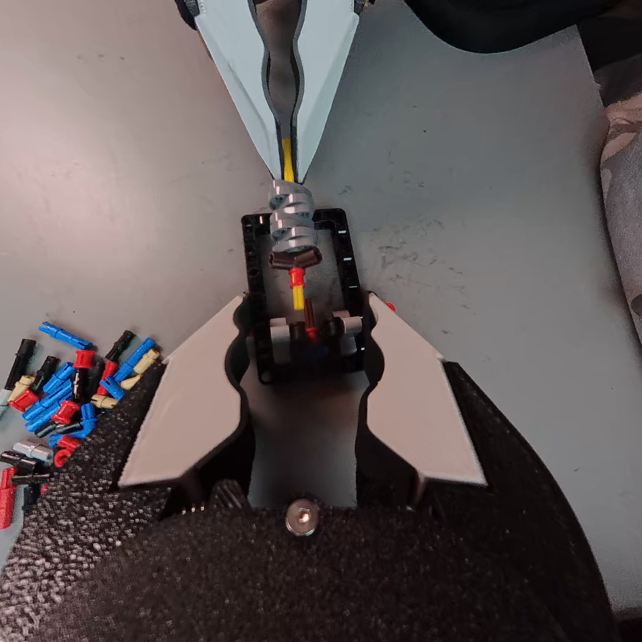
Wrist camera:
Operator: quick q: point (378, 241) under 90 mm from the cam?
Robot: No
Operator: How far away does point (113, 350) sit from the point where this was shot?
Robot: 13.6 cm
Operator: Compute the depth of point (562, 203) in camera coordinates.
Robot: 18.5 cm
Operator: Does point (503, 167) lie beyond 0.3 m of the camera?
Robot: No
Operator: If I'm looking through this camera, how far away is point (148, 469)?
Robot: 6.1 cm
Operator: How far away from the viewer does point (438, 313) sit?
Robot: 16.1 cm
